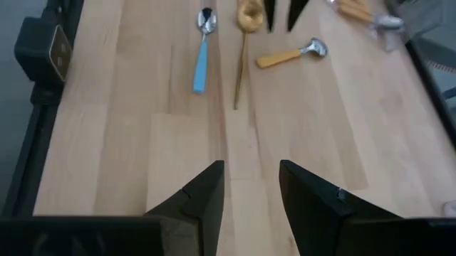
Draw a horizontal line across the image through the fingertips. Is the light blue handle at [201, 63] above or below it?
In the image, the light blue handle at [201, 63] is above the fingertips.
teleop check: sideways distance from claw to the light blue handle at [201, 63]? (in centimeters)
About 5.1 centimeters left.
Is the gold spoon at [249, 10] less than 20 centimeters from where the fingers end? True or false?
False.
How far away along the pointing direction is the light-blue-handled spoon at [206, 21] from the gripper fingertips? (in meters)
Something like 0.295 meters.
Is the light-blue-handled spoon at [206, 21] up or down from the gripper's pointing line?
Move the gripper up.
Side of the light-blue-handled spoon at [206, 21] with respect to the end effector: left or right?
Left for the light-blue-handled spoon at [206, 21].
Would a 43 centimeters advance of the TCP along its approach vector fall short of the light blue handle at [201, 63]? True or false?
False.
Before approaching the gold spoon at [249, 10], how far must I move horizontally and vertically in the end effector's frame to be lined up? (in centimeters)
Go 2.1 centimeters right and 11.0 centimeters up.
